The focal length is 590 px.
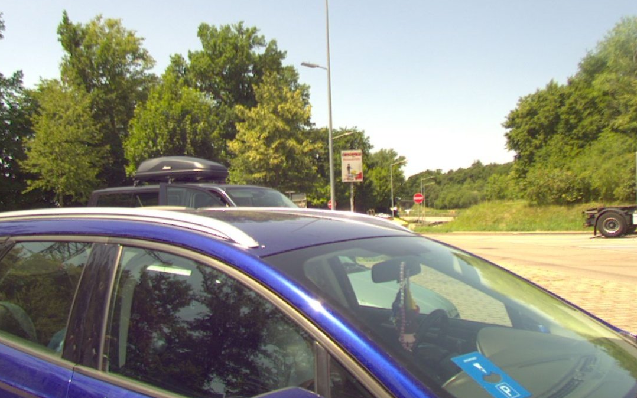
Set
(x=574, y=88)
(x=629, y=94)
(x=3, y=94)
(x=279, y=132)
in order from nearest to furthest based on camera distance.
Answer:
1. (x=279, y=132)
2. (x=3, y=94)
3. (x=629, y=94)
4. (x=574, y=88)

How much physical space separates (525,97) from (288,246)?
182ft

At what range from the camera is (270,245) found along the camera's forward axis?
8.17ft

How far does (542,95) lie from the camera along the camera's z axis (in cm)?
5013

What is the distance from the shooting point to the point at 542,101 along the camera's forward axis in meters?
50.1

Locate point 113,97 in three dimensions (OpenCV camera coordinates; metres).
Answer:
(-16.25, -7.80, 44.98)

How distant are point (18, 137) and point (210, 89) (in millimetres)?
36254

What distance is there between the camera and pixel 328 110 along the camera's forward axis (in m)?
27.4

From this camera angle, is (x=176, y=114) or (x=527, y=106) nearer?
(x=176, y=114)

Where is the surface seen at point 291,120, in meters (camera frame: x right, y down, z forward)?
(-1.25, -3.30, 25.52)

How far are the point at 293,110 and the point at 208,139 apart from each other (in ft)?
40.7

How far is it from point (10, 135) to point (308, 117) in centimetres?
2373

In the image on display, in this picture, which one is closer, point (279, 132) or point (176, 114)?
point (279, 132)

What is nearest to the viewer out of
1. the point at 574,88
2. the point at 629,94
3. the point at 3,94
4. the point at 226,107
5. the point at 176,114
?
the point at 176,114

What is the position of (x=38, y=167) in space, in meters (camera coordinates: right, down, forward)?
(-18.11, -2.01, 36.11)

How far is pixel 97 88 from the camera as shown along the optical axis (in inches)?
1791

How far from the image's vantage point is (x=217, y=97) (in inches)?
2808

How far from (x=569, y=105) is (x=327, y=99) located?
90.6 ft

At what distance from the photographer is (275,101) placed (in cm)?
2479

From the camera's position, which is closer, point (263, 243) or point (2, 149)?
point (263, 243)

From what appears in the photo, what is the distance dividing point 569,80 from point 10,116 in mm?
44208

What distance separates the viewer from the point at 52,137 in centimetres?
2938

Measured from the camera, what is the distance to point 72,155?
100ft
